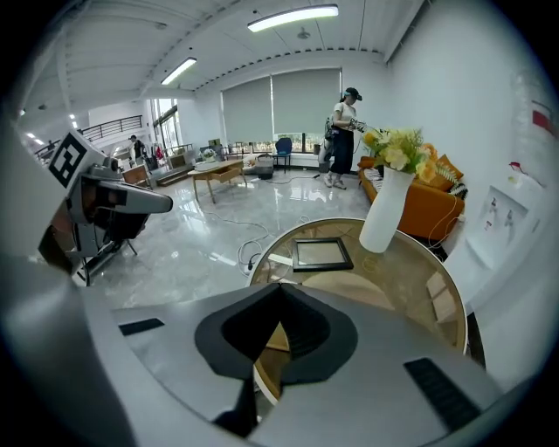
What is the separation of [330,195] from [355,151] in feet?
5.81

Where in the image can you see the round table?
(410, 280)

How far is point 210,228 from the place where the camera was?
48.96 inches

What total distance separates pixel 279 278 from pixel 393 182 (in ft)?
1.18

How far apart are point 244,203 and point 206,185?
1.46 meters

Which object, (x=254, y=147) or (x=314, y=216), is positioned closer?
(x=314, y=216)

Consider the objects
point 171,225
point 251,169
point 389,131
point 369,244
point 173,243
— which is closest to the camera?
point 389,131

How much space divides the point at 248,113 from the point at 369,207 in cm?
385.8

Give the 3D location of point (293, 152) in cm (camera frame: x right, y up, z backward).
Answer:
(29.5, 180.7, -338.1)

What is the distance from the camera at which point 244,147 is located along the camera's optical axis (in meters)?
3.75

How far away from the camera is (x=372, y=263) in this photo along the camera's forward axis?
31.4 centimetres

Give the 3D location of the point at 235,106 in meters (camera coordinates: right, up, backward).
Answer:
(-1.380, 3.327, -3.098)

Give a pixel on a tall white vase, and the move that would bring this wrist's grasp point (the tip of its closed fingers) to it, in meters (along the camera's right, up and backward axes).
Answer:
(384,214), offset (0.274, 0.064, -0.189)

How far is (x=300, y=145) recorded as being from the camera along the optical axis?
3.22 meters

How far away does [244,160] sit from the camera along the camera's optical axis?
10.804 feet

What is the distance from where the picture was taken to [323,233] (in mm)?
441

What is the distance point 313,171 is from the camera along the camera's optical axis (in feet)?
10.12

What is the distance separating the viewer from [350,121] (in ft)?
4.67

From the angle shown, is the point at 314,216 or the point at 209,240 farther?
the point at 314,216
